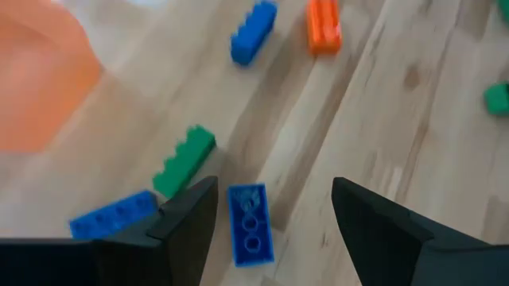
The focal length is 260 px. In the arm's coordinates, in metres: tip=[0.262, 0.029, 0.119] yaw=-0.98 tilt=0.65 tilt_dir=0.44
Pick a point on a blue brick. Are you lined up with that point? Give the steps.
Blue brick: pixel (248, 39)
Going straight down, the gripper lands at: (254, 206)
Offset right in the image ~ -0.006 m
Offset up in the image ~ 0.159 m
Image right, in the arm's axes = (cos(yaw), sin(yaw)) = (cos(-0.98), sin(-0.98)) = (0.557, -0.830)
Image up, in the arm's axes = (-sin(yaw), cos(yaw)) = (0.830, 0.557)
Move = offset right * image right + offset up * image up = -0.006 * (0.557, -0.830) + 0.159 * (0.830, 0.557) = (0.129, 0.094) m
Goal = tip + move = (0.262, 0.029) + (0.129, 0.094) = (0.391, 0.123) m
Length of the move = sqrt(0.129**2 + 0.094**2) = 0.160 m
Lined up (within 0.02 m)? 0.160 >= 0.02, so no
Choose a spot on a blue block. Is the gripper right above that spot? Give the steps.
Blue block: pixel (250, 219)
Going straight down, the gripper lands at: (254, 206)
Offset right in the image ~ -0.004 m
Offset up in the image ~ -0.011 m
Image right, in the arm's axes = (cos(yaw), sin(yaw)) = (cos(-0.98), sin(-0.98)) = (0.557, -0.830)
Image up, in the arm's axes = (-sin(yaw), cos(yaw)) = (0.830, 0.557)
Move = offset right * image right + offset up * image up = -0.004 * (0.557, -0.830) + (-0.011) * (0.830, 0.557) = (-0.011, -0.003) m
Goal = tip + move = (0.262, 0.029) + (-0.011, -0.003) = (0.251, 0.026) m
Length of the move = sqrt((-0.011)**2 + (-0.003)**2) = 0.011 m
Lined up (within 0.02 m)? 0.011 < 0.02, so yes
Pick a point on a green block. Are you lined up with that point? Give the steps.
Green block: pixel (183, 165)
Going straight down, the gripper lands at: (254, 206)
Offset right in the image ~ -0.061 m
Offset up in the image ~ 0.033 m
Image right, in the arm's axes = (cos(yaw), sin(yaw)) = (cos(-0.98), sin(-0.98)) = (0.557, -0.830)
Image up, in the arm's axes = (-sin(yaw), cos(yaw)) = (0.830, 0.557)
Move = offset right * image right + offset up * image up = -0.061 * (0.557, -0.830) + 0.033 * (0.830, 0.557) = (-0.007, 0.069) m
Goal = tip + move = (0.262, 0.029) + (-0.007, 0.069) = (0.255, 0.098) m
Length of the move = sqrt((-0.007)**2 + 0.069**2) = 0.069 m
Lined up (within 0.02 m)? 0.069 >= 0.02, so no
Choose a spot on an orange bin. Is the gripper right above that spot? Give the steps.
Orange bin: pixel (46, 38)
Going straight down, the gripper lands at: (254, 206)
Offset right in the image ~ -0.210 m
Offset up in the image ~ 0.166 m
Image right, in the arm's axes = (cos(yaw), sin(yaw)) = (cos(-0.98), sin(-0.98)) = (0.557, -0.830)
Image up, in the arm's axes = (-sin(yaw), cos(yaw)) = (0.830, 0.557)
Move = offset right * image right + offset up * image up = -0.210 * (0.557, -0.830) + 0.166 * (0.830, 0.557) = (0.021, 0.267) m
Goal = tip + move = (0.262, 0.029) + (0.021, 0.267) = (0.283, 0.296) m
Length of the move = sqrt(0.021**2 + 0.267**2) = 0.268 m
Lined up (within 0.02 m)? 0.268 >= 0.02, so no
